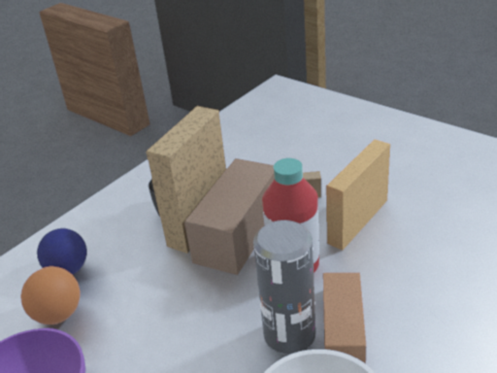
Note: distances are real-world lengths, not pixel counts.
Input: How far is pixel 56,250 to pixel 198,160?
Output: roughly 0.19 meters
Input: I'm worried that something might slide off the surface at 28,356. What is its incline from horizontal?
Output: roughly 47 deg
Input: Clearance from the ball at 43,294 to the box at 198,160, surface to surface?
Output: roughly 0.12 meters
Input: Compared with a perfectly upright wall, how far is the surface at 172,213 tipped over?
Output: roughly 0 deg
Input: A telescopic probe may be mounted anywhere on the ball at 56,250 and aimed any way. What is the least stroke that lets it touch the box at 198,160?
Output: roughly 0.09 meters
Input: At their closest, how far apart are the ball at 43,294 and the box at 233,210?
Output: roughly 0.13 meters
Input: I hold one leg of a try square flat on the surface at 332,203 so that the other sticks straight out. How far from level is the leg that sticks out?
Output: roughly 0 deg
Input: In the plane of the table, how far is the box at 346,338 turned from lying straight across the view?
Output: roughly 86 deg
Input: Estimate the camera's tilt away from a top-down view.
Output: roughly 54 deg
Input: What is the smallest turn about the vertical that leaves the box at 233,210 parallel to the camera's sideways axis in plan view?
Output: roughly 66 deg
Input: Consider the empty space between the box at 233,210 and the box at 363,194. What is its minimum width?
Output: roughly 0.08 meters
